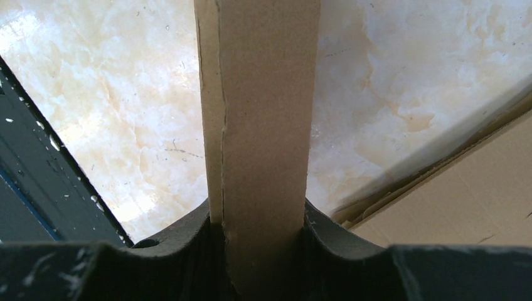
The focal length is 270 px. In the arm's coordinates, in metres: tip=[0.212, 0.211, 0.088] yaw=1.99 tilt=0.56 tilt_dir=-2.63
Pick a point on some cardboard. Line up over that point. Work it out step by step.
Cardboard: pixel (257, 34)
Spot straight below the gripper: (259, 189)
Offset right in the picture ≈ 0.004 m
Offset up in the picture ≈ 0.073 m
Picture right, in the arm's axes = (cos(yaw), sin(yaw)) = (cos(1.99), sin(1.99)) = (-0.407, 0.913)
Picture up, in the arm's axes = (-sin(yaw), cos(yaw)) = (-0.913, -0.407)
Move = offset right × picture right + offset up × picture up = 0.004 × (-0.407, 0.913) + 0.073 × (-0.913, -0.407) = (-0.068, -0.026) m
Target = tip + move = (0.212, 0.211) + (-0.068, -0.026) = (0.144, 0.185) m
Distance to move = √((-0.068)² + (-0.026)²) = 0.073 m
Lined up already (within 0.02 m)? 0.073 ≥ 0.02, so no
